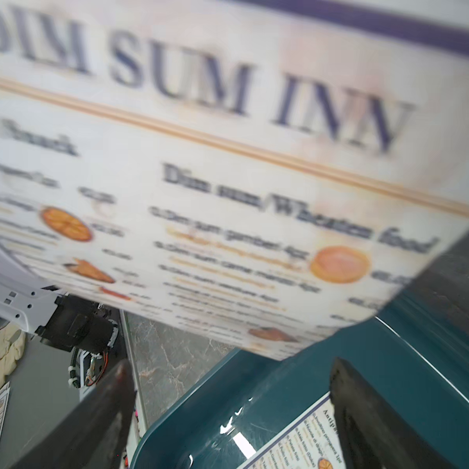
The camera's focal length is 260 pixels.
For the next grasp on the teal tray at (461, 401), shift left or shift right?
right
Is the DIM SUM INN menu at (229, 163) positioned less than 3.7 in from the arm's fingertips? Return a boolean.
True
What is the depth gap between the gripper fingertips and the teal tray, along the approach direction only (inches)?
3.2
